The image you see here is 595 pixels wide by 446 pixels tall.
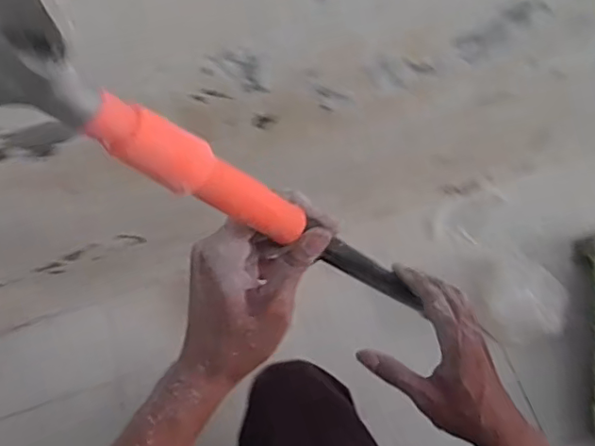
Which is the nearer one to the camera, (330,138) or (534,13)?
(534,13)

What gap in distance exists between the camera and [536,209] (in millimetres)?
1004

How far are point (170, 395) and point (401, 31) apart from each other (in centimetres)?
45.6

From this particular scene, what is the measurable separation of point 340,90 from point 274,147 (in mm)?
111

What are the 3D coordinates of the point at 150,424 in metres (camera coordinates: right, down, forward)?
(-0.092, 0.126, 0.367)

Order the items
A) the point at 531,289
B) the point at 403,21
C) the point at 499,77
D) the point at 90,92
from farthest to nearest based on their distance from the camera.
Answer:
the point at 531,289, the point at 499,77, the point at 403,21, the point at 90,92

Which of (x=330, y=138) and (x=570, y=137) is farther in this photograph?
(x=570, y=137)

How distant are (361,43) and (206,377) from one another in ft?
1.345

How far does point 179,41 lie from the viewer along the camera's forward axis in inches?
21.02

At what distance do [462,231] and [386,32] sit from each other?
0.481m

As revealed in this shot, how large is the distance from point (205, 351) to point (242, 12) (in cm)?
32.0

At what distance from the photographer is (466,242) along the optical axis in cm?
100.2

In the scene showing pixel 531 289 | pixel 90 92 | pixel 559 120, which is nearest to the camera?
pixel 90 92

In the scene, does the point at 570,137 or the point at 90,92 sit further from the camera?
the point at 570,137

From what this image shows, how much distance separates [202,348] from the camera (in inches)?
14.70

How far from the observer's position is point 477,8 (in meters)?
0.631

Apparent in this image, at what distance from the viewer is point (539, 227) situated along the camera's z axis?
1005 mm

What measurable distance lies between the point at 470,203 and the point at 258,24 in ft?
2.023

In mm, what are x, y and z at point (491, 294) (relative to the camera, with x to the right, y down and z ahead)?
(308, 113, 903)

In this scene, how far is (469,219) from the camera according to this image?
100.2 centimetres

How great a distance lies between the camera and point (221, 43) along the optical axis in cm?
56.5

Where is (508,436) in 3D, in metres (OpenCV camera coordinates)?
(0.175, 0.176, 0.474)

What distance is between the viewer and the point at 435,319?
1.630 ft
